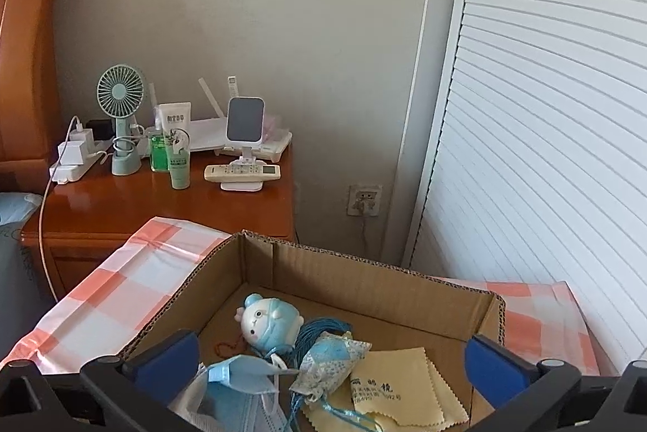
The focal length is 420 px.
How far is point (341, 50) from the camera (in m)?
0.861
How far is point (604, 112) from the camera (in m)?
0.395
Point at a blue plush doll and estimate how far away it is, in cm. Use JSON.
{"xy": [267, 323], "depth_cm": 31.7}
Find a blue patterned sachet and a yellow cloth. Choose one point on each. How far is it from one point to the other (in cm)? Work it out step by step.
Blue patterned sachet: pixel (331, 359), depth ≈ 30.6 cm
Yellow cloth: pixel (403, 393), depth ≈ 31.6 cm
Difference in the image plane ≈ 6.7 cm
Depth difference = 31.6 − 30.6 = 1.0 cm
Distance = √(difference in the image plane² + depth difference²) = √(6.7² + 1.0²) = 6.8 cm
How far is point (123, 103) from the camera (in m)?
0.680
